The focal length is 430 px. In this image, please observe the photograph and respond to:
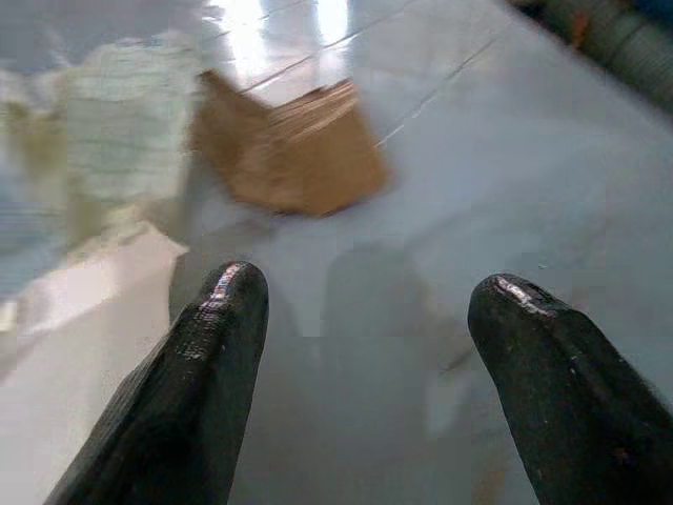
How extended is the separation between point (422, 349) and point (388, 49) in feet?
0.830

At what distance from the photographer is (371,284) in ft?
0.467

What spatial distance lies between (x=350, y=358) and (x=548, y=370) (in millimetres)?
61

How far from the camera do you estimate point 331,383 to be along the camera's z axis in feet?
0.384

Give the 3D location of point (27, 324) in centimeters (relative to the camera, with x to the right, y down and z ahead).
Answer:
(-8.4, 2.0, 11.5)

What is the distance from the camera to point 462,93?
0.248 m

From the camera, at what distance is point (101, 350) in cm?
10.8

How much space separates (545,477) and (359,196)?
0.113 meters

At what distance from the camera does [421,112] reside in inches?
9.15

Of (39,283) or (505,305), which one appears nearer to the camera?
(505,305)

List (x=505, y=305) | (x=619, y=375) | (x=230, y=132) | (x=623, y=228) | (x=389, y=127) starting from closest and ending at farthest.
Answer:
(x=619, y=375), (x=505, y=305), (x=623, y=228), (x=230, y=132), (x=389, y=127)

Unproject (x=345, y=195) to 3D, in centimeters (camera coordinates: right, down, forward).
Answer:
(0.3, -2.1, 16.4)

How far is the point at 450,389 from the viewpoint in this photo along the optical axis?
4.52 inches

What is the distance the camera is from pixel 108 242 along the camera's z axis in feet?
0.455

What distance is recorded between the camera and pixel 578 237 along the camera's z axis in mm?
152

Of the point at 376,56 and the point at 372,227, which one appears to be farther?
the point at 376,56

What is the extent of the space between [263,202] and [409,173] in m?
0.064

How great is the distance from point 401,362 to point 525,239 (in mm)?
67

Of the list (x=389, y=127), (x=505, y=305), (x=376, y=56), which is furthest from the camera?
(x=376, y=56)

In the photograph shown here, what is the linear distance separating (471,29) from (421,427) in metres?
0.319

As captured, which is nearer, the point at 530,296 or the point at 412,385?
the point at 530,296

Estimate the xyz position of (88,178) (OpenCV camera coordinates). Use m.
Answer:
(-0.091, -0.026, 0.156)

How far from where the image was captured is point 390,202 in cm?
16.9
